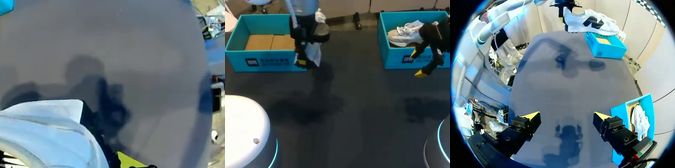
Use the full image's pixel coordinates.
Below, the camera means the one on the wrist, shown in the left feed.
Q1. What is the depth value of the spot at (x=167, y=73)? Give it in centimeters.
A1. around 42 cm

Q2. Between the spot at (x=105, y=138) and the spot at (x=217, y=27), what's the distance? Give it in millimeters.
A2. around 1215 mm

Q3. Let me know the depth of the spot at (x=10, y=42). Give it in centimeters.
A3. around 35 cm

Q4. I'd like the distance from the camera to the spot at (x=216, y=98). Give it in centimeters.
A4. around 90 cm

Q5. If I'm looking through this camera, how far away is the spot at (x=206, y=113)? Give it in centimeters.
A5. around 44 cm

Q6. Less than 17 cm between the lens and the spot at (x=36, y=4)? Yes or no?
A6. no

